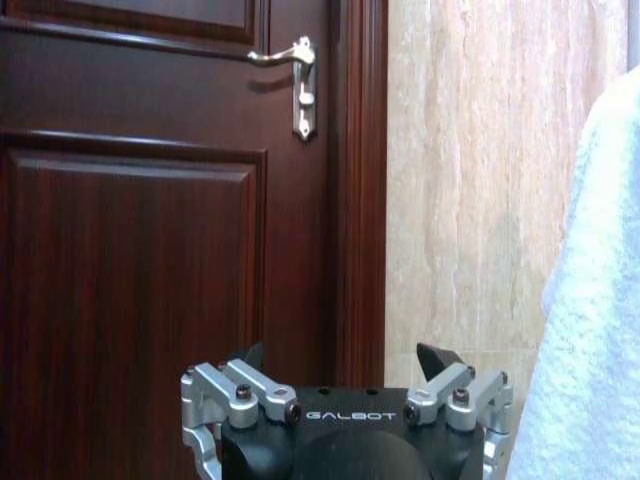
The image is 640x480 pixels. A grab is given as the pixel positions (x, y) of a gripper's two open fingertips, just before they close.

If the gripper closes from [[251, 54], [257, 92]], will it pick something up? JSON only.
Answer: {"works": false, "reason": "off_balance"}

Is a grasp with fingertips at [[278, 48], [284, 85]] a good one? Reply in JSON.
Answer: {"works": true}

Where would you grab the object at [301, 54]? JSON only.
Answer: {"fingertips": [[289, 99], [316, 54]]}

